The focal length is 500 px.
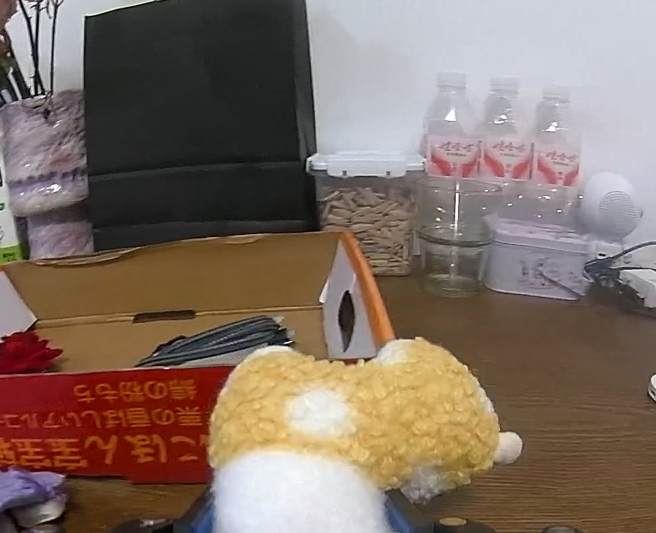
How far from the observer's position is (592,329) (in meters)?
0.407

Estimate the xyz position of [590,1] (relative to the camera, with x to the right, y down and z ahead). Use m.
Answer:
(0.321, -0.352, 0.500)

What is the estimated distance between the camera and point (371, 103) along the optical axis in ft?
1.912

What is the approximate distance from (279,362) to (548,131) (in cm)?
50.8

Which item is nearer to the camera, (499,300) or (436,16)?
(499,300)

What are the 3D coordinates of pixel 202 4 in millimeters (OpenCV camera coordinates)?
(-125, -286, 469)

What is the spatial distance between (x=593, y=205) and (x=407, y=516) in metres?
0.524

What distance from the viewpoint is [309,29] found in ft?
1.845

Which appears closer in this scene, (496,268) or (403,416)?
(403,416)

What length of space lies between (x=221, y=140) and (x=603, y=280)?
435 mm

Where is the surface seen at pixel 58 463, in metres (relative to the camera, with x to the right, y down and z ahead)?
(-0.140, 0.095, 0.215)

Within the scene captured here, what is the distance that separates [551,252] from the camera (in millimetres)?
469

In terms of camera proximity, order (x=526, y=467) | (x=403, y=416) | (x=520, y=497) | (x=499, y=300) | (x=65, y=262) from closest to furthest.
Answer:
(x=403, y=416) < (x=520, y=497) < (x=526, y=467) < (x=65, y=262) < (x=499, y=300)

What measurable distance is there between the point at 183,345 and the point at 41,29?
1.879 feet

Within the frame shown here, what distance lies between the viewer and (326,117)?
0.595 metres

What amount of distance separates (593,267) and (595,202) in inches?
3.19

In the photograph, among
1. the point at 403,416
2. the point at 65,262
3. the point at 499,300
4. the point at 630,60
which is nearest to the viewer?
the point at 403,416

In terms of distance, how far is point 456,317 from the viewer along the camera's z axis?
0.426 meters

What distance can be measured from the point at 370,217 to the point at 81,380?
361 mm

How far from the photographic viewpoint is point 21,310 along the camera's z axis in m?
0.407

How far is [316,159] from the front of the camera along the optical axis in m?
0.509

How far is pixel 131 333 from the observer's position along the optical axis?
402 mm

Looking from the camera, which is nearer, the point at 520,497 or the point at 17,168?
the point at 520,497
